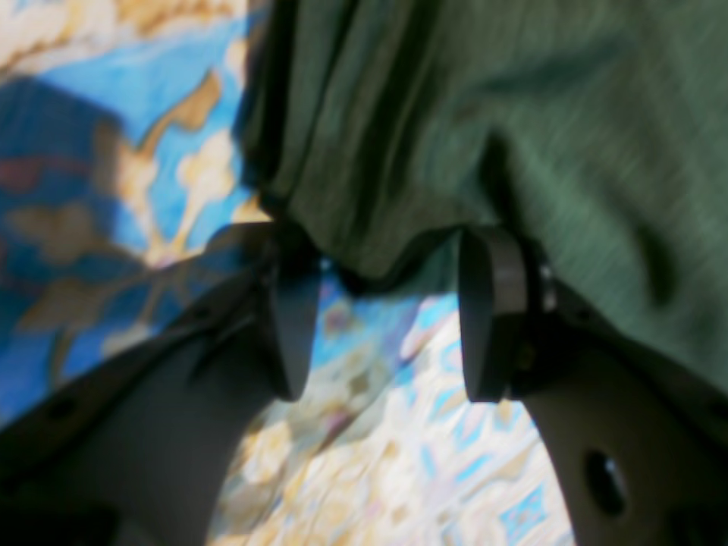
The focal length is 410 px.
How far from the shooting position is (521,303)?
0.266 ft

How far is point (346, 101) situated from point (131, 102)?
0.045 meters

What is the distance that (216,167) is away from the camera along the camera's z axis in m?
0.099

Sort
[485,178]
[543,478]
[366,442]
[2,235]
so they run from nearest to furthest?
1. [2,235]
2. [485,178]
3. [366,442]
4. [543,478]

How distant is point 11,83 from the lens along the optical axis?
0.085m

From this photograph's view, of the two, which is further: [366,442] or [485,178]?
[366,442]

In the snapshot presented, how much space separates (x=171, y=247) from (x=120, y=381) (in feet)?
0.145

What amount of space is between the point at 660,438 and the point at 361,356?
0.083 meters

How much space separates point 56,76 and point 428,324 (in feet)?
0.355

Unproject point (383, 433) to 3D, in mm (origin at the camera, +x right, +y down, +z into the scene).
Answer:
(7, 54, 138)

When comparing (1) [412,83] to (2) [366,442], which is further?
(2) [366,442]

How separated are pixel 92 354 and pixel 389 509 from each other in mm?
109

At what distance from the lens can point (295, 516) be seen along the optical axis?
0.442 ft

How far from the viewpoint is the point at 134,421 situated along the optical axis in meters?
0.062

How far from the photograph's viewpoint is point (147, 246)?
99 millimetres

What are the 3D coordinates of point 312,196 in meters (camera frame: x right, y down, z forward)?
(-0.012, -0.018, 0.099)

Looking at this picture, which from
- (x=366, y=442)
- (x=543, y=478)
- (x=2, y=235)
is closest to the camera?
(x=2, y=235)

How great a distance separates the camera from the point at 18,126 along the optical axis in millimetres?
87

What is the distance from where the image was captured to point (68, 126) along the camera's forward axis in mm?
89

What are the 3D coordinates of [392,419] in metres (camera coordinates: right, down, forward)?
(0.010, 0.049, 0.138)

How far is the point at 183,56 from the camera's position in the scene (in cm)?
9.2

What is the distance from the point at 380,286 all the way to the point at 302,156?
44 millimetres
